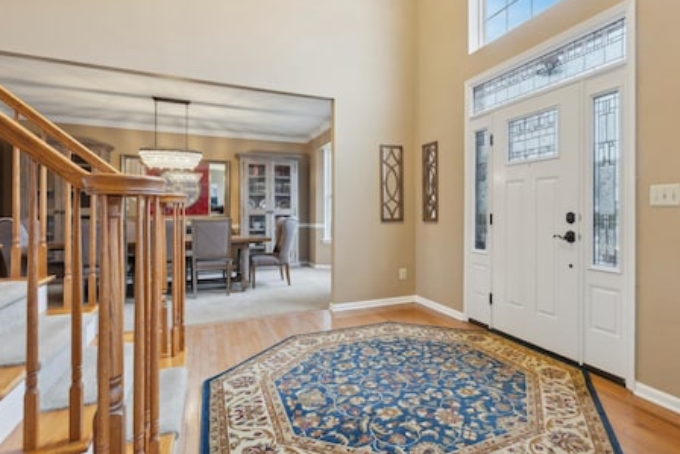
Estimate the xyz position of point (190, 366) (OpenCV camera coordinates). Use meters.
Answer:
(-1.01, 0.96, 2.99)

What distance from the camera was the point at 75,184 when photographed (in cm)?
118

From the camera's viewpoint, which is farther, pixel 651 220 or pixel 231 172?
pixel 231 172

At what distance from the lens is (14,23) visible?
11.3ft

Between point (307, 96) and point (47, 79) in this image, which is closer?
point (307, 96)

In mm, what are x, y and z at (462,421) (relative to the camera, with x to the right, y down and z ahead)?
(633, 987, 2020)

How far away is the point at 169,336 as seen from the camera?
2.68 m

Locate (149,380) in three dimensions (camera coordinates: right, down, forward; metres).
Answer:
(-0.58, 0.48, 1.38)

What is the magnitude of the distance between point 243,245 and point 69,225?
12.9ft

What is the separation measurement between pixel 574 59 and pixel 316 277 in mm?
5058

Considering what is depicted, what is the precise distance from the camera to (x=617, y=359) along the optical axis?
2328 millimetres

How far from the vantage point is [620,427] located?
189cm

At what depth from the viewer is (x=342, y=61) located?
4.29 m

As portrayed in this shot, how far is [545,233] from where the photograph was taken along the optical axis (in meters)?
2.86

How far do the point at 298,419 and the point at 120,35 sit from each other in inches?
136

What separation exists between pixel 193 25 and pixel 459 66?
2540 millimetres

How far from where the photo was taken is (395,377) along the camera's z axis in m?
2.59

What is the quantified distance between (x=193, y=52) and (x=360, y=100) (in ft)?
5.47

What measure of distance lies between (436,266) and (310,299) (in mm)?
1628

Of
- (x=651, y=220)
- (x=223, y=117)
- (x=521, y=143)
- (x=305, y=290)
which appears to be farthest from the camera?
(x=223, y=117)

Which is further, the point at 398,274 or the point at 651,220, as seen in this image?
the point at 398,274

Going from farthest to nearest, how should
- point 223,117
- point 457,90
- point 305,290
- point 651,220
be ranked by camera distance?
point 223,117 → point 305,290 → point 457,90 → point 651,220

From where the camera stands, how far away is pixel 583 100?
2492 mm
